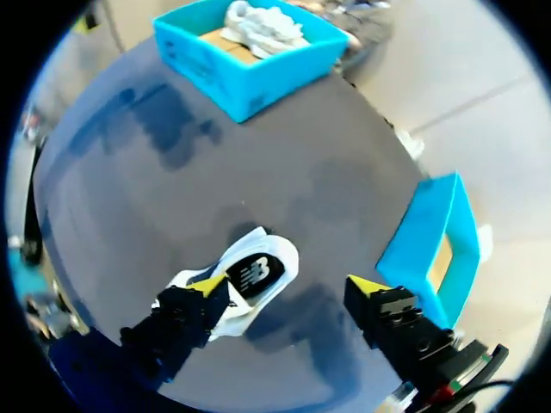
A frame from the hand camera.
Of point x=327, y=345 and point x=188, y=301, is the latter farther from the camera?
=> nope
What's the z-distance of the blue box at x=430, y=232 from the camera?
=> ~28 cm
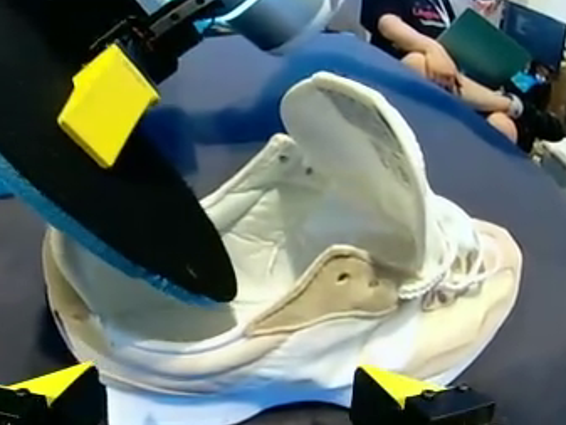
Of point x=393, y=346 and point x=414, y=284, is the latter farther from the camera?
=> nope
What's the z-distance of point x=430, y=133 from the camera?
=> ~46 cm
